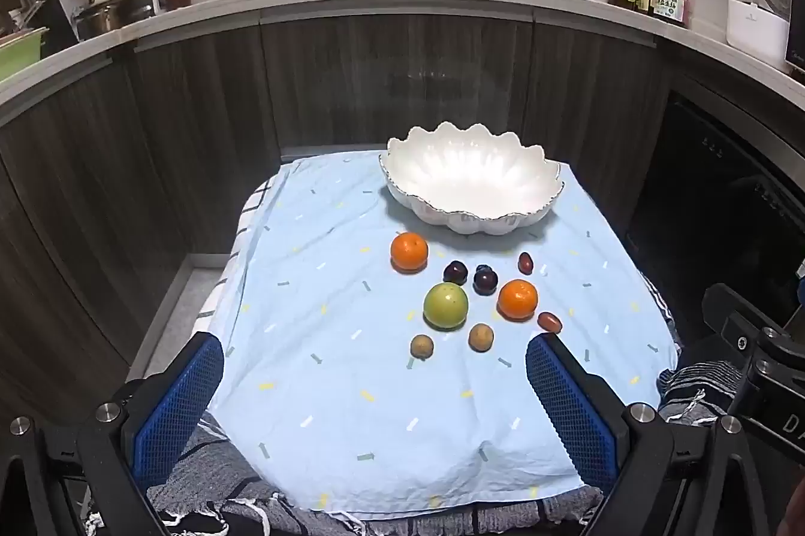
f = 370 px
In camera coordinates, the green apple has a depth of 37 centimetres.
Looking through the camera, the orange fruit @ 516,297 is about 37 centimetres away.
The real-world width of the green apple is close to 5 centimetres.
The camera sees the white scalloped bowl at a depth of 61 centimetres.
